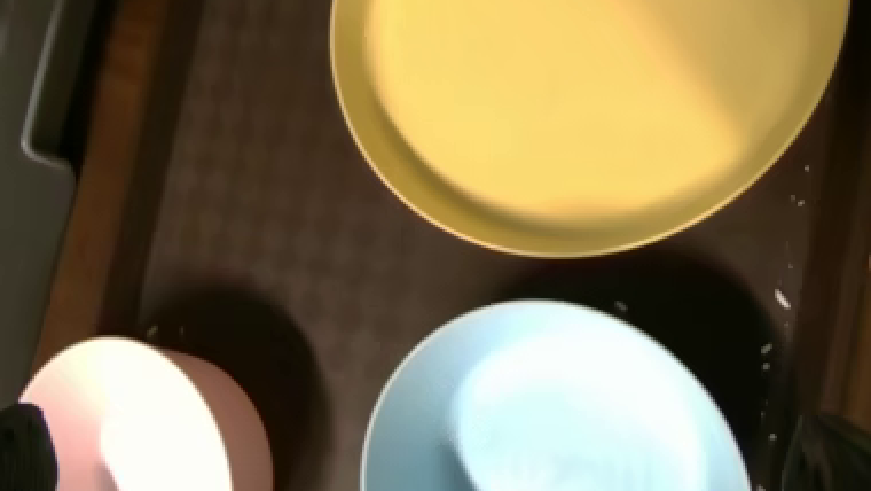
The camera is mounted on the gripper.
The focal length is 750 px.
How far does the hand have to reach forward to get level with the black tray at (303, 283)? 20.3 cm
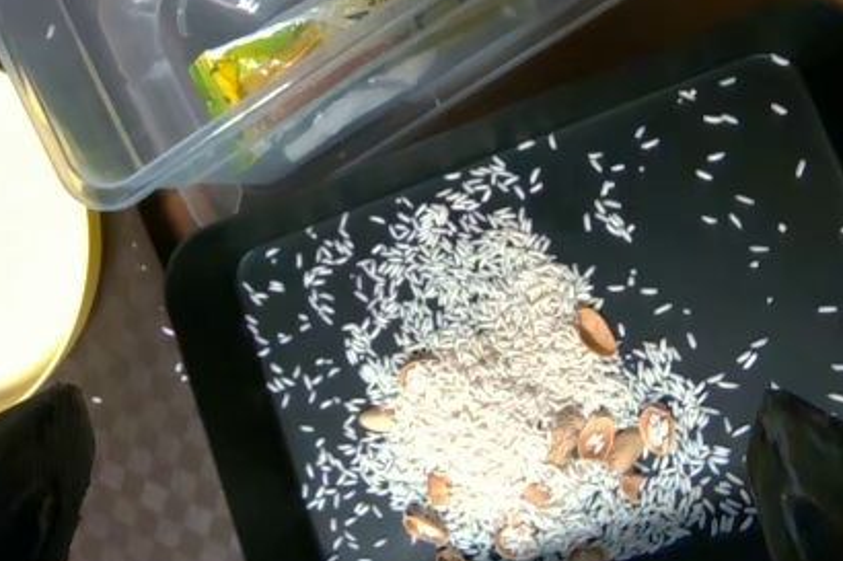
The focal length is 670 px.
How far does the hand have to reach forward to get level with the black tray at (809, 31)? 15.8 cm
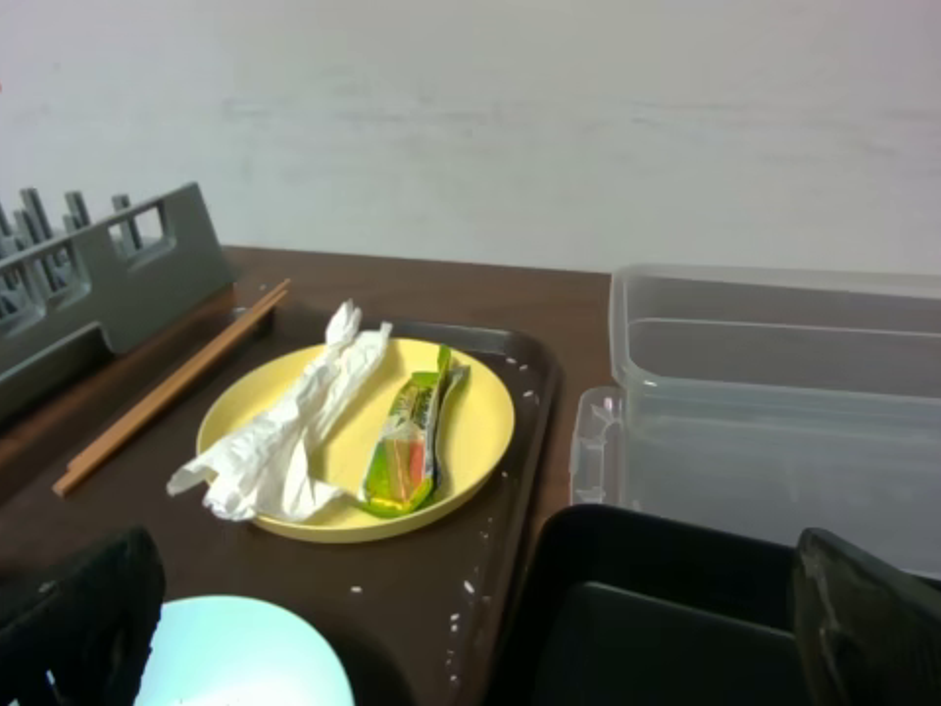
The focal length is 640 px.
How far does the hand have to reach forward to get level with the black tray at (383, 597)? 14.7 cm
